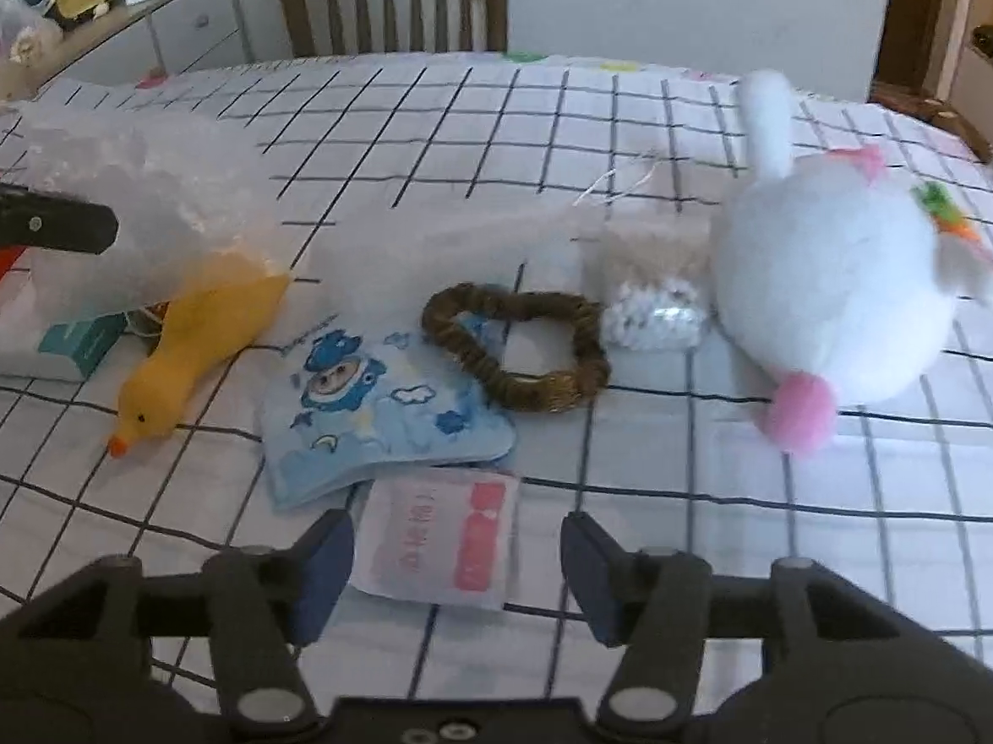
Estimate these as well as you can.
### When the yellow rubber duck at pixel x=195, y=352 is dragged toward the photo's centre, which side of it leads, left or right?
right

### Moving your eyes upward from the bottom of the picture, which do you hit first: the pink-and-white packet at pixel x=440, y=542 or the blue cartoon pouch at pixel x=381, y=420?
the pink-and-white packet

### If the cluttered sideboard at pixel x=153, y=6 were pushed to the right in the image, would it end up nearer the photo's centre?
yes

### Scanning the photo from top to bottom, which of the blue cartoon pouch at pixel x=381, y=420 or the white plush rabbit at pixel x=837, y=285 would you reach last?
the blue cartoon pouch

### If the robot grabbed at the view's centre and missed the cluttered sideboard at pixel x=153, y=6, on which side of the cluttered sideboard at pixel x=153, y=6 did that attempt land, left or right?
right

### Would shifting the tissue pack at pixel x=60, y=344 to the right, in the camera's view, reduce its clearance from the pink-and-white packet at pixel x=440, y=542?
yes

